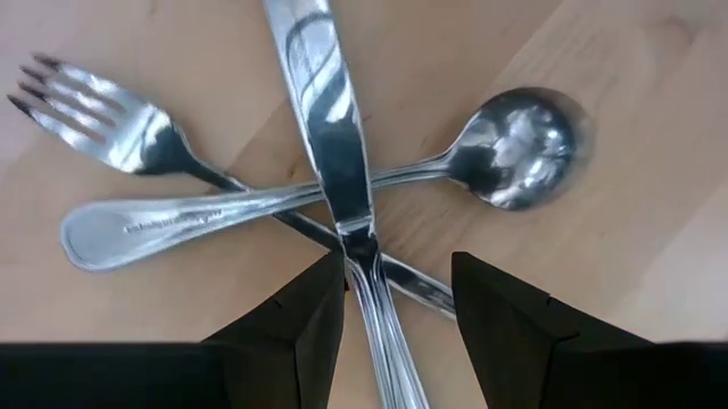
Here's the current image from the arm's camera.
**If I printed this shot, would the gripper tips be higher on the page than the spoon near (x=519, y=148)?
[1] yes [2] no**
2

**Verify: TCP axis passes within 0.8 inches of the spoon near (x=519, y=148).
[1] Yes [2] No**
2

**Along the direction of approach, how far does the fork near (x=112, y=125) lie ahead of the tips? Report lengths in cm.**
0.9 centimetres.

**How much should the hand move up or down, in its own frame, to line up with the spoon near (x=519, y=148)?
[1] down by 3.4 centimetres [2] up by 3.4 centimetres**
2

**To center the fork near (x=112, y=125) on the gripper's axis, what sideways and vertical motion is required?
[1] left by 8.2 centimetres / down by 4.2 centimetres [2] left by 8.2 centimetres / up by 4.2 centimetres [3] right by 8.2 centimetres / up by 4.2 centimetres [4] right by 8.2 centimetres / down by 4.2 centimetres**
2

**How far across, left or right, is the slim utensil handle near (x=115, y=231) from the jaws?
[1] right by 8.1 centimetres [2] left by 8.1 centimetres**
2

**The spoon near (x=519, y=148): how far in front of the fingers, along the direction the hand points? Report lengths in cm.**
1.5 centimetres.

